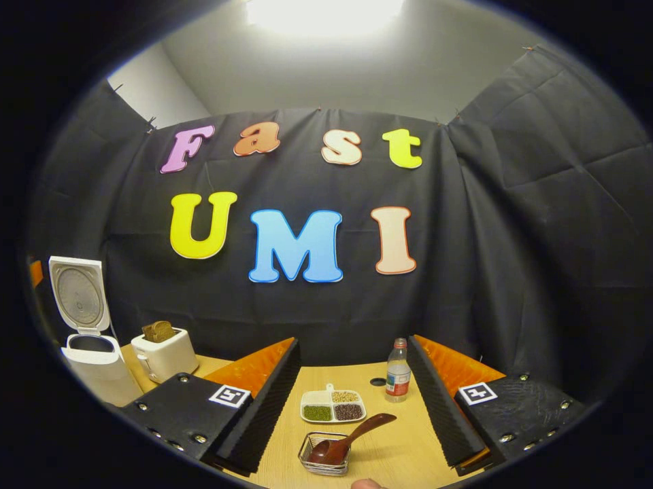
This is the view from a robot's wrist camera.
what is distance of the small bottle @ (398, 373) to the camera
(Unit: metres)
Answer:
0.399 metres
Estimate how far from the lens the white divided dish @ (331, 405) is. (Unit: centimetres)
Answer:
40.0 centimetres
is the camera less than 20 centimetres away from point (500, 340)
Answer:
No
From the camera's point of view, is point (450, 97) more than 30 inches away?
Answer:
Yes
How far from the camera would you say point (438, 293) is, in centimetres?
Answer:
75.1 centimetres
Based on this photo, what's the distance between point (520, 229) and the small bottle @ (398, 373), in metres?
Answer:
0.664 metres
